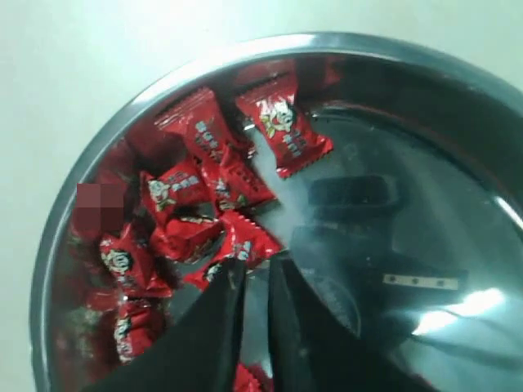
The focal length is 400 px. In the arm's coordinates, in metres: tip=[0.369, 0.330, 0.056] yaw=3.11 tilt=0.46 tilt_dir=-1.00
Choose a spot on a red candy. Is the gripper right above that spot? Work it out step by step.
Red candy: pixel (297, 146)
Where the gripper would land: (296, 251)
Gap right in the picture ≈ 0.002 m
Gap up in the picture ≈ 0.047 m
Picture right, in the arm's axes = (cos(yaw), sin(yaw)) = (cos(3.11), sin(3.11)) = (-1.000, 0.032)
Picture up, in the arm's axes = (-sin(yaw), cos(yaw)) = (-0.032, -1.000)
Move = gap right · picture right + gap up · picture up = 0.002 · (-1.000, 0.032) + 0.047 · (-0.032, -1.000) = (-0.004, -0.047) m
Goal = tip + move = (0.369, 0.330) + (-0.004, -0.047) = (0.365, 0.283) m
Length of the move = √((-0.004)² + (-0.047)²) = 0.047 m
Lined up (within 0.02 m)? 0.047 ≥ 0.02, so no
